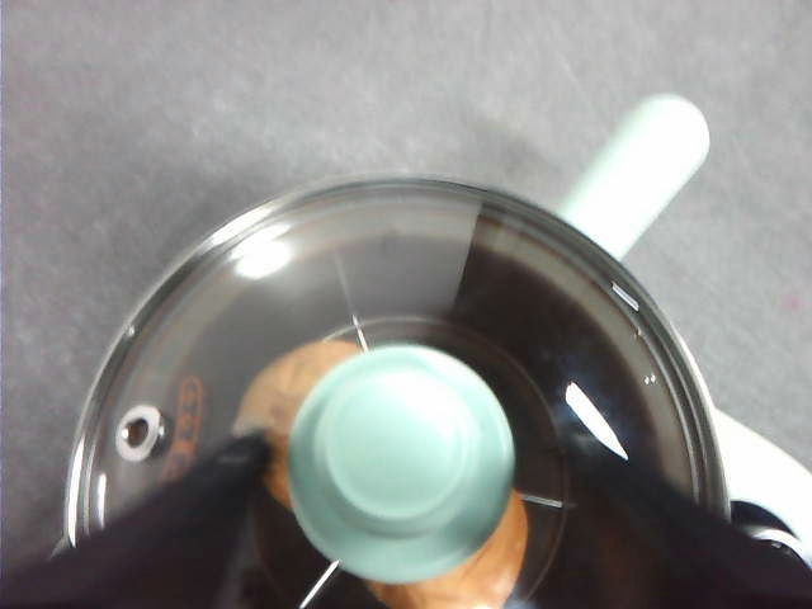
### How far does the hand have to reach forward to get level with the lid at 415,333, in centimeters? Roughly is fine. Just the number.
6

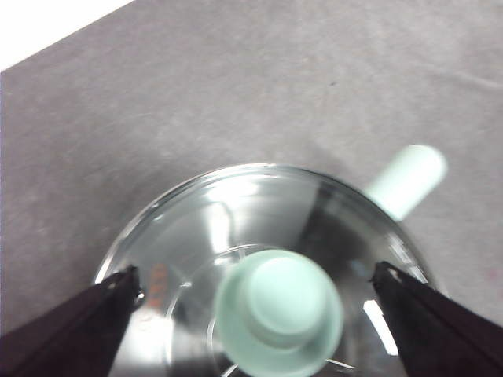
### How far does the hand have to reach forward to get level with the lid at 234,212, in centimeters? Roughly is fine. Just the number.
8

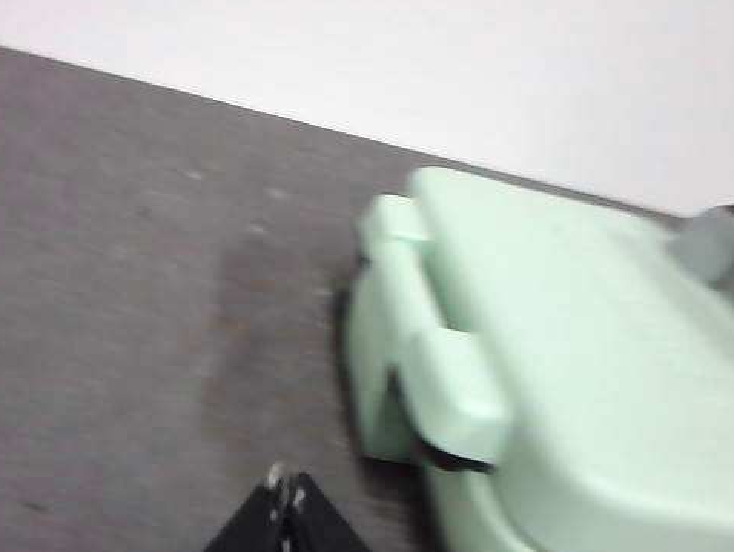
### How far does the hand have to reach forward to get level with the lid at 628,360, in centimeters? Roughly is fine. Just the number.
14

